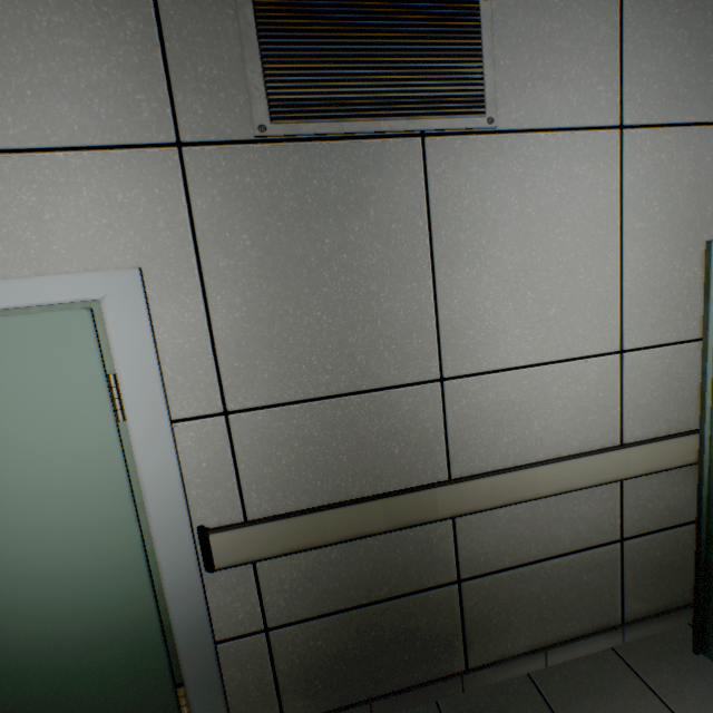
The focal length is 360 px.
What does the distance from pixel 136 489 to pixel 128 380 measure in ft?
1.45

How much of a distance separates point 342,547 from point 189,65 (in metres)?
1.97

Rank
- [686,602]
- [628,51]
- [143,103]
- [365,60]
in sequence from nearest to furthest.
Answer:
1. [143,103]
2. [365,60]
3. [628,51]
4. [686,602]

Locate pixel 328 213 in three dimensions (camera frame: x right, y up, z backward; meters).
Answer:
(-0.11, 0.56, -1.40)

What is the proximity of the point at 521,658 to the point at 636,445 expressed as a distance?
1.24 metres

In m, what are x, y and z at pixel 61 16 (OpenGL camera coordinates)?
(-0.97, 1.12, -1.17)

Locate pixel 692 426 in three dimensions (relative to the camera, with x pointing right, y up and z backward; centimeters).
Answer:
(175, -36, -185)

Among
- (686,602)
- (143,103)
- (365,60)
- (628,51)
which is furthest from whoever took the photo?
(686,602)

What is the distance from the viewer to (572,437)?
1731mm

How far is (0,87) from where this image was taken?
3.82ft

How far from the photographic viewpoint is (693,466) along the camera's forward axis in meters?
1.89

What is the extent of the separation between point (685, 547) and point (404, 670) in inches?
65.2

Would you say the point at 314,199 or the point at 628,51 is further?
the point at 628,51

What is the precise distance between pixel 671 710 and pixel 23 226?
130 inches

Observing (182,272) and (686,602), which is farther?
(686,602)

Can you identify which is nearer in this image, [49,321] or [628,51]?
[49,321]

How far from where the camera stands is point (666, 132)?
1609 mm

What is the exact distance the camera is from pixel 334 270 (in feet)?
4.69

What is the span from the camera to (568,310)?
164 cm

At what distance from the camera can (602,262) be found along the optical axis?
1.64 metres

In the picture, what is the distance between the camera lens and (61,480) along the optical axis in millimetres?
1338

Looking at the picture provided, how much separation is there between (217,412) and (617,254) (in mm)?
1905

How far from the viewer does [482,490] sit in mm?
1623
